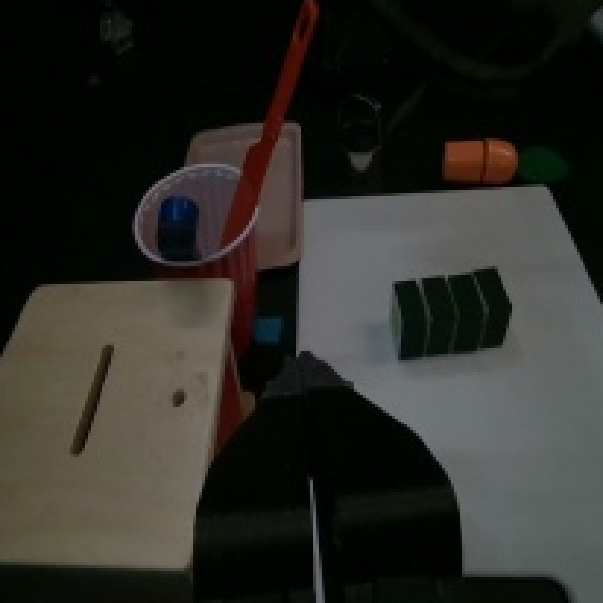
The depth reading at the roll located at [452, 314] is 13.6 inches.
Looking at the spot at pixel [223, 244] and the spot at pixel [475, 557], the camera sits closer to the spot at pixel [475, 557].
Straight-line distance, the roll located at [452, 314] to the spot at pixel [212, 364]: 7.5 inches.
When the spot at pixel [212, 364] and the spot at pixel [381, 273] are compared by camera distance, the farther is the spot at pixel [381, 273].
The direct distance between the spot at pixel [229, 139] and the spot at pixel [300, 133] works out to 3.8 inches.
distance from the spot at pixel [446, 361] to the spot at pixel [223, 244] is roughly 7.7 inches
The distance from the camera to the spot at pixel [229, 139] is 23.8 inches.
